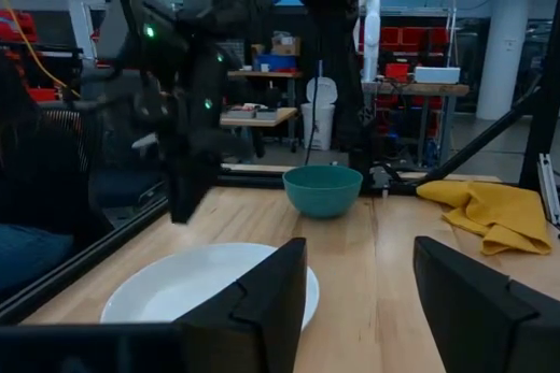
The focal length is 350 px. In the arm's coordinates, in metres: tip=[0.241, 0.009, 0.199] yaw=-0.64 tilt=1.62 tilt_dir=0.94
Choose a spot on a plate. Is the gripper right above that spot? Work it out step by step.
Plate: at (190, 275)
Where the gripper would land: below the image
Gap right in the image: about -0.192 m
Gap up in the image: about 0.312 m
Image right, in the arm's axes = (cos(yaw), sin(yaw)) = (cos(-0.64), sin(-0.64)) = (0.802, -0.597)
Image up, in the arm's axes = (-sin(yaw), cos(yaw)) = (0.597, 0.802)
Move = gap right * image right + gap up * image up = -0.192 * (0.802, -0.597) + 0.312 * (0.597, 0.802) = (0.032, 0.365) m
Goal = tip + move = (0.241, 0.009) + (0.032, 0.365) = (0.273, 0.374) m
Distance to move = sqrt(0.032^2 + 0.365^2) = 0.366 m
Lined up (within 0.02 m)? 0.366 >= 0.02, so no
